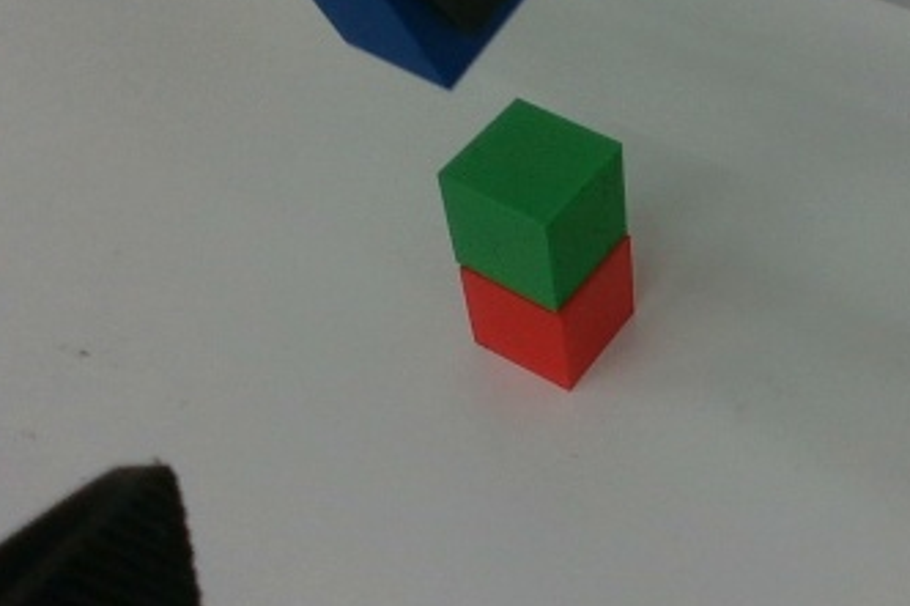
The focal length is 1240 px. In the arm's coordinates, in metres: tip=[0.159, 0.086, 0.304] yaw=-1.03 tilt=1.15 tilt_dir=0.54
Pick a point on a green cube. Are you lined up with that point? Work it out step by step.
Green cube: at (533, 179)
Going straight down, the gripper lands: below the picture
Gap right in the picture ≈ -0.038 m
Gap up in the picture ≈ 0.273 m
Picture right, in the arm's axes = (cos(yaw), sin(yaw)) = (cos(-1.03), sin(-1.03)) = (0.515, -0.857)
Picture up, in the arm's axes = (-sin(yaw), cos(yaw)) = (0.857, 0.515)
Move = gap right * picture right + gap up * picture up = -0.038 * (0.515, -0.857) + 0.273 * (0.857, 0.515) = (0.214, 0.173) m
Goal = tip + move = (0.159, 0.086) + (0.214, 0.173) = (0.373, 0.259) m
Length of the move = sqrt(0.214^2 + 0.173^2) = 0.275 m
Lined up (within 0.02 m)? 0.275 >= 0.02, so no
